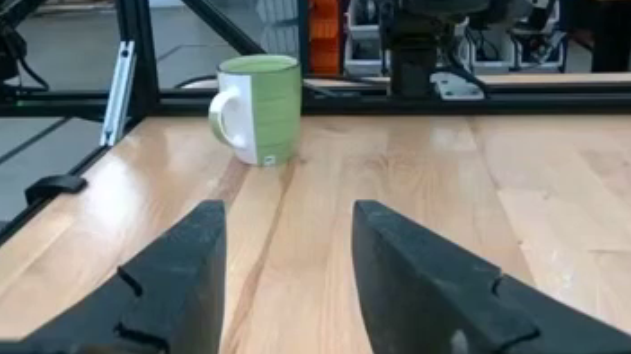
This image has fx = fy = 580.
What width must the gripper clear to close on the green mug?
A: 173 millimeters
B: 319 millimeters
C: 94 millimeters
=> C
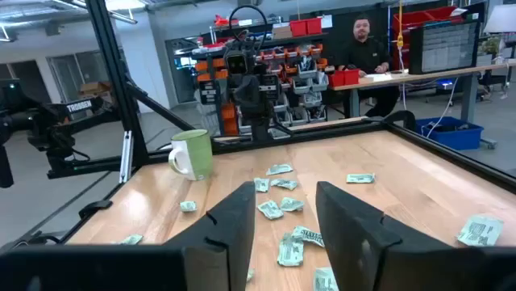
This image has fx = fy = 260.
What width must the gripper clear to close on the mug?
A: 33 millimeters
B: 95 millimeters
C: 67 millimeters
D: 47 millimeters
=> B
